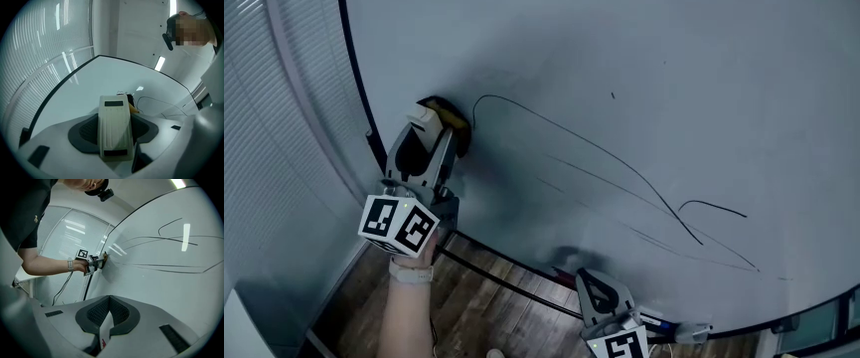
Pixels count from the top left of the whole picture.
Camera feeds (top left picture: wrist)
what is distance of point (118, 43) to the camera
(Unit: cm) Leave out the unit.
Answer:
141.1
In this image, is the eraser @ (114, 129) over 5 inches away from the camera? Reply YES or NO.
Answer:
NO.
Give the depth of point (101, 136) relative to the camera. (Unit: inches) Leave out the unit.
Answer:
2.3
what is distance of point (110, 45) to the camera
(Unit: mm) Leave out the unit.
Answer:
1507
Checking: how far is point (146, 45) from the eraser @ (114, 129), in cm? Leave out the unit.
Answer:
209.3
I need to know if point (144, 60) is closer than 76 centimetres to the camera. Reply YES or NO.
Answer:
NO.
